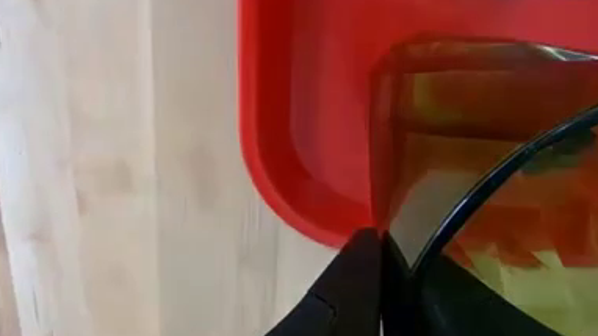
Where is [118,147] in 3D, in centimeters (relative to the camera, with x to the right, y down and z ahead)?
(-9.8, -1.1, 28.6)

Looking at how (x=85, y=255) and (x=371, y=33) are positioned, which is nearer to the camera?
(x=371, y=33)

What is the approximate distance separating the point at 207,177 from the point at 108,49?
0.083 metres

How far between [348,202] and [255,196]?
5.3 centimetres

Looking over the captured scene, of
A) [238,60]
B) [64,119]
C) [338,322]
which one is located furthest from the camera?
[64,119]

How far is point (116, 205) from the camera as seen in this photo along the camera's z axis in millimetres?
302

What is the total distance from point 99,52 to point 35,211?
0.109m

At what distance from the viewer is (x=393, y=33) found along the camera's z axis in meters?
0.241

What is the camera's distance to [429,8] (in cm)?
23.4

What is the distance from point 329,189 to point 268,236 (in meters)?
0.051

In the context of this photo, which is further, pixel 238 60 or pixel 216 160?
pixel 216 160

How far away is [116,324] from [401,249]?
301mm

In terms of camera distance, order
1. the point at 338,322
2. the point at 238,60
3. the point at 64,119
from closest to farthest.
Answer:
1. the point at 338,322
2. the point at 238,60
3. the point at 64,119

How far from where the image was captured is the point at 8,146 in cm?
29.1

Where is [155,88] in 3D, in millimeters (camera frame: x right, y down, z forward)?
(-73, -41, 269)

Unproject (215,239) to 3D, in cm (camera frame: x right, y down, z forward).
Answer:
(-4.9, 4.3, 30.7)

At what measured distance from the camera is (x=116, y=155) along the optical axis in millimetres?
288

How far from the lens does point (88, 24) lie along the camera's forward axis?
258 millimetres

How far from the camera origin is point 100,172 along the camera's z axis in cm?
29.4

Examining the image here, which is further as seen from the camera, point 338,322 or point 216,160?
point 216,160

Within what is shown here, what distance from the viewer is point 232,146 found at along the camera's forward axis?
0.279 m

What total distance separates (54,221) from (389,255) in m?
0.273

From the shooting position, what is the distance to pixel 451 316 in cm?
6.6
